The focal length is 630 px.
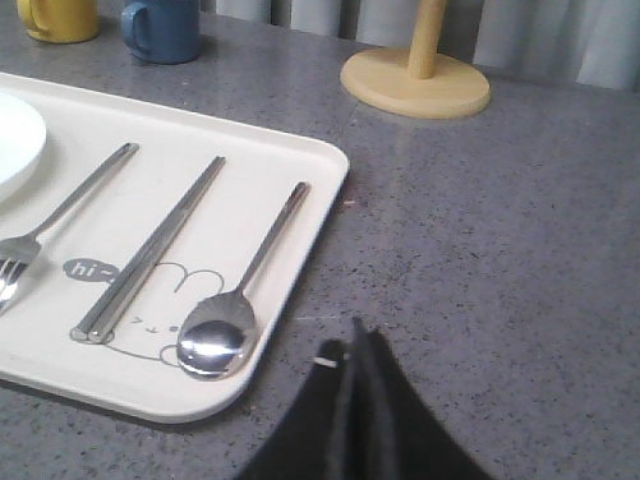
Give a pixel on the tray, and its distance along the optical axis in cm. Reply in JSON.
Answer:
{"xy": [299, 258], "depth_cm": 36.6}

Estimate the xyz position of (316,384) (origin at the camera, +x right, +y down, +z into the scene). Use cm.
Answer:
(-0.1, 2.2, 9.5)

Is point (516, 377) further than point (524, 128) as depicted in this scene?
No

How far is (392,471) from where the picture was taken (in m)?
0.07

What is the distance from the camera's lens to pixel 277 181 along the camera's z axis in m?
0.45

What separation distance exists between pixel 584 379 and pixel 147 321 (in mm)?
229

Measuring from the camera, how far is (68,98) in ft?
1.70

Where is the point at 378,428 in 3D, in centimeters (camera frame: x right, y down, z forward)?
(0.8, 2.4, 8.3)

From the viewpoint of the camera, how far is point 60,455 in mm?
271

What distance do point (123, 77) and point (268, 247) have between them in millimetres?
286

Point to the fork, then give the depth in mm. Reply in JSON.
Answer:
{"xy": [19, 249], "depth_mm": 347}

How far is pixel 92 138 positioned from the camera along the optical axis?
0.48 meters

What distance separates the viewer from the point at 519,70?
684 mm

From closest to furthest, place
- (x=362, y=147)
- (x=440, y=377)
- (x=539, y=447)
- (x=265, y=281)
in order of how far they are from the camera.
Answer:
1. (x=539, y=447)
2. (x=440, y=377)
3. (x=265, y=281)
4. (x=362, y=147)

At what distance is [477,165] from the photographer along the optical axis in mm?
502

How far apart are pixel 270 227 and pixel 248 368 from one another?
0.13 m

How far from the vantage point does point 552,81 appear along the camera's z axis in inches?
26.15

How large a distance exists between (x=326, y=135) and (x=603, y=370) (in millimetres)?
282

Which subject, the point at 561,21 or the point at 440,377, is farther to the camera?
the point at 561,21
